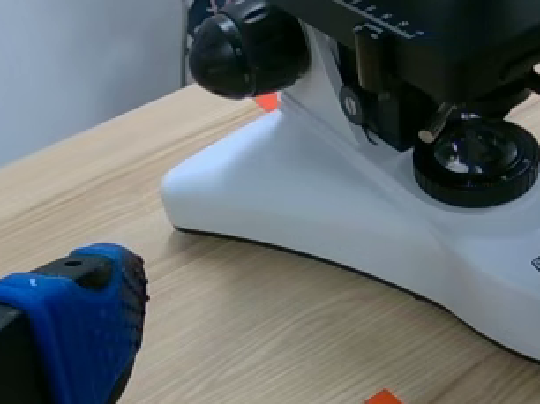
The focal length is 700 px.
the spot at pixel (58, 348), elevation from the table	22.9 cm.
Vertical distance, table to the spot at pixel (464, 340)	0.0 cm.
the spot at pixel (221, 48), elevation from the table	13.7 cm.
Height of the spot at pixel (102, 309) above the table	22.5 cm.
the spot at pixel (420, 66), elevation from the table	17.7 cm.
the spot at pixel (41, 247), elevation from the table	0.0 cm.
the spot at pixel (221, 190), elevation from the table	4.9 cm.
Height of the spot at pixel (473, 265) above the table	5.9 cm.
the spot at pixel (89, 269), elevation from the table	23.1 cm.
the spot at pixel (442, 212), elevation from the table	7.1 cm.
